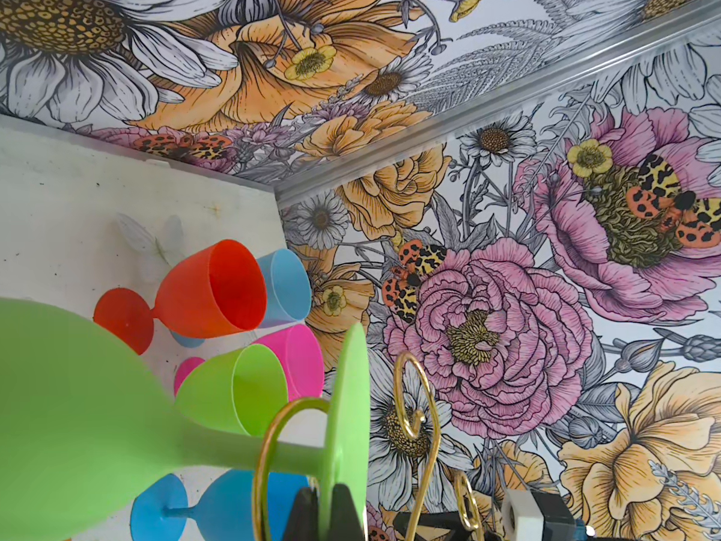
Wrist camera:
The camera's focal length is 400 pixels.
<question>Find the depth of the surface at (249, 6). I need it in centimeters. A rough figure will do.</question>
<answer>36 cm</answer>
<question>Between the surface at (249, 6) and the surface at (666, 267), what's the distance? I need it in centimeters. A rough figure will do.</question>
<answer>69 cm</answer>
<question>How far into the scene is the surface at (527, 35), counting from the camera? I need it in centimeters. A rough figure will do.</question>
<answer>59 cm</answer>
